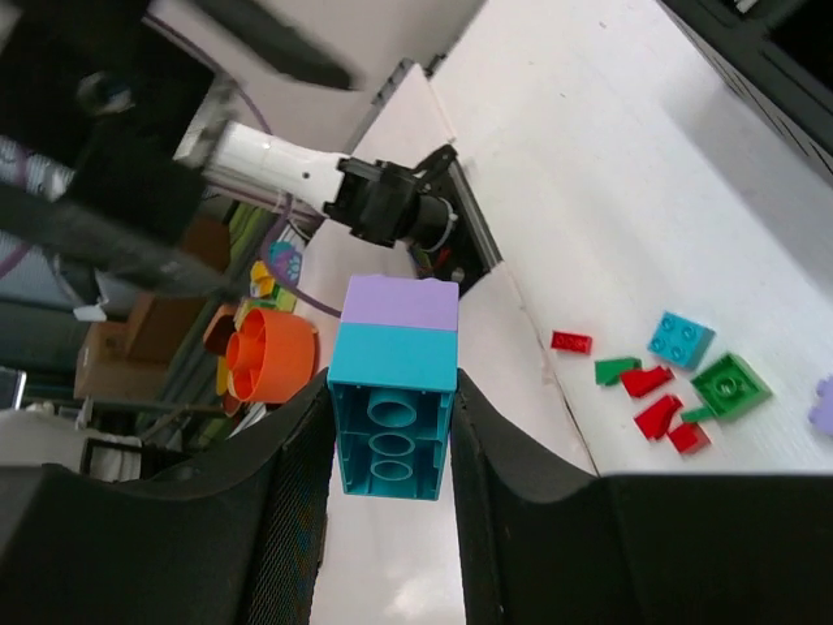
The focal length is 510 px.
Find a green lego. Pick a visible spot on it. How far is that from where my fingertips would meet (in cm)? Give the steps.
Where the fingertips would meet: pixel (395, 376), depth ~ 14.9 cm
Green lego: pixel (726, 387), depth ~ 33.4 cm
Forward = object depth - fingertip depth = 33.4 - 14.9 = 18.5 cm
Right of the fingertips ~ 21.1 cm
Down from the fingertips ~ 2.8 cm
Straight-line distance = sqrt(forward**2 + right**2 + down**2) = sqrt(18.5**2 + 21.1**2 + 2.8**2) = 28.2 cm
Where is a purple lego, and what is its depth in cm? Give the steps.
Pixel: (380, 300)
Opposite edges: (347, 297), (457, 306)
Span in pixels = sqrt((457 - 347)**2 + (306 - 297)**2) = 110 px
True span ~ 3.1 cm
Distance from the camera = focal length * true span / span in pixels = 510 * 3.1 / 110 = 14.4 cm
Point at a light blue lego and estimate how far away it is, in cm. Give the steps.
Pixel: (681, 341)
Opposite edges: (670, 361), (690, 320)
Span in pixels = sqrt((690 - 670)**2 + (361 - 320)**2) = 46 px
True span ~ 3.2 cm
Distance from the camera = focal length * true span / span in pixels = 510 * 3.2 / 46 = 35.5 cm
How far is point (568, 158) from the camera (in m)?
0.495
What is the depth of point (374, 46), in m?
0.760
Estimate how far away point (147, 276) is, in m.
0.185
